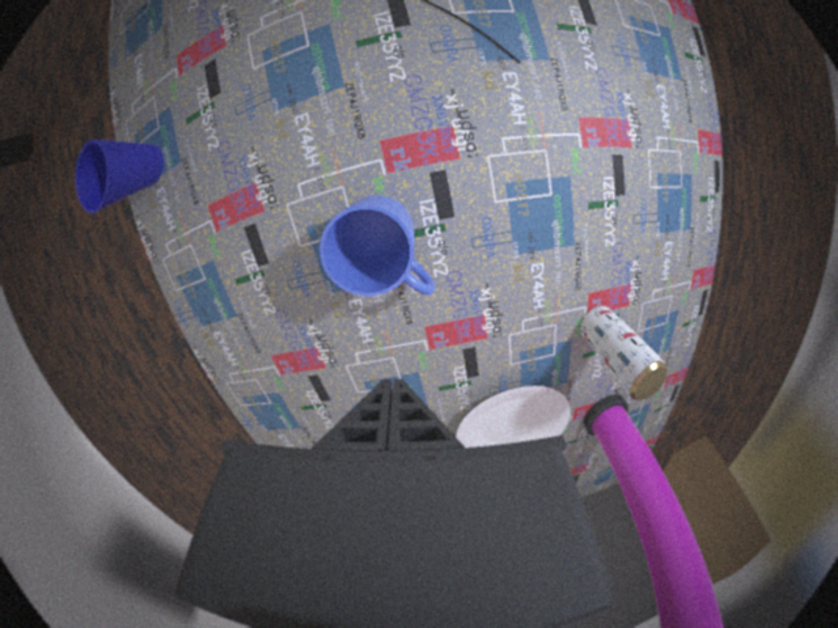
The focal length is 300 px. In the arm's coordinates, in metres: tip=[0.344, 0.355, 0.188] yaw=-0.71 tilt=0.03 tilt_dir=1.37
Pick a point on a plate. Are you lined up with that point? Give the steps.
Plate: pixel (516, 418)
Where the gripper would land: (402, 258)
Offset right in the picture ≈ 0.166 m
Offset up in the picture ≈ -0.256 m
Picture right, in the arm's axes = (cos(yaw), sin(yaw)) = (cos(-0.71), sin(-0.71)) = (0.758, -0.652)
Picture up, in the arm's axes = (-sin(yaw), cos(yaw)) = (0.652, 0.758)
Move = offset right · picture right + offset up · picture up = 0.166 · (0.758, -0.652) + (-0.256) · (0.652, 0.758) = (-0.041, -0.302) m
Goal = tip + move = (0.344, 0.355) + (-0.041, -0.302) = (0.303, 0.053) m
Distance to move = √((-0.041)² + (-0.302)²) = 0.305 m
Lined up (within 0.02 m)? 0.305 ≥ 0.02, so no
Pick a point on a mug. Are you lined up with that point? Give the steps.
Mug: pixel (372, 249)
Where the gripper would land: (402, 258)
Offset right in the picture ≈ -0.032 m
Offset up in the picture ≈ 0.012 m
Picture right, in the arm's axes = (cos(yaw), sin(yaw)) = (cos(-0.71), sin(-0.71)) = (0.758, -0.652)
Picture up, in the arm's axes = (-sin(yaw), cos(yaw)) = (0.652, 0.758)
Move = offset right · picture right + offset up · picture up = -0.032 · (0.758, -0.652) + 0.012 · (0.652, 0.758) = (-0.016, 0.030) m
Goal = tip + move = (0.344, 0.355) + (-0.016, 0.030) = (0.328, 0.385) m
Distance to move = √((-0.016)² + 0.030²) = 0.034 m
Lined up (within 0.02 m)? 0.034 ≥ 0.02, so no
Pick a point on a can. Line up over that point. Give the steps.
Can: pixel (623, 353)
Where the gripper would land: (402, 258)
Offset right in the picture ≈ 0.234 m
Offset up in the picture ≈ -0.073 m
Picture right, in the arm's axes = (cos(yaw), sin(yaw)) = (cos(-0.71), sin(-0.71)) = (0.758, -0.652)
Picture up, in the arm's axes = (-sin(yaw), cos(yaw)) = (0.652, 0.758)
Move = offset right · picture right + offset up · picture up = 0.234 · (0.758, -0.652) + (-0.073) · (0.652, 0.758) = (0.130, -0.208) m
Goal = tip + move = (0.344, 0.355) + (0.130, -0.208) = (0.474, 0.147) m
Distance to move = √(0.130² + (-0.208)²) = 0.245 m
Lined up already (within 0.02 m)? 0.245 ≥ 0.02, so no
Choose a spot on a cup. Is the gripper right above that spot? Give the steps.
Cup: pixel (122, 173)
Where the gripper would land: (402, 258)
Offset right in the picture ≈ -0.288 m
Offset up in the picture ≈ 0.148 m
Picture right, in the arm's axes = (cos(yaw), sin(yaw)) = (cos(-0.71), sin(-0.71)) = (0.758, -0.652)
Picture up, in the arm's axes = (-sin(yaw), cos(yaw)) = (0.652, 0.758)
Move = offset right · picture right + offset up · picture up = -0.288 · (0.758, -0.652) + 0.148 · (0.652, 0.758) = (-0.122, 0.300) m
Goal = tip + move = (0.344, 0.355) + (-0.122, 0.300) = (0.222, 0.655) m
Distance to move = √((-0.122)² + 0.300²) = 0.324 m
Lined up (within 0.02 m)? 0.324 ≥ 0.02, so no
